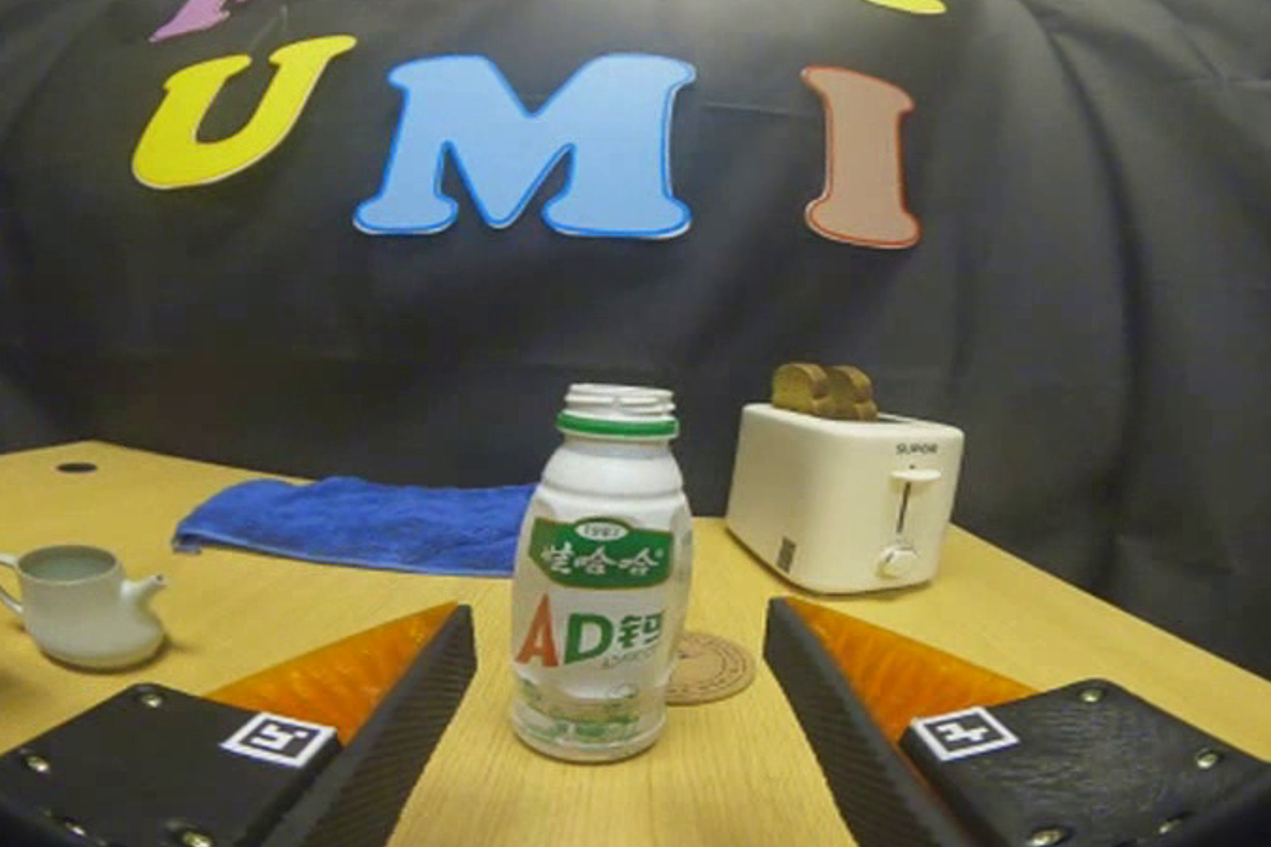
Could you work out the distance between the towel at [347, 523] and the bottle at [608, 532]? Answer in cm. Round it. Close to 31 centimetres.
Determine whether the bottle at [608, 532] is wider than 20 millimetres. Yes
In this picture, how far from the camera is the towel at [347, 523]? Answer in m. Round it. About 0.41 metres.
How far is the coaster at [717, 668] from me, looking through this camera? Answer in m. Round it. It's roughly 0.28 metres from the lens.
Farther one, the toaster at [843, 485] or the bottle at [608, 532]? The toaster, it's more distant.
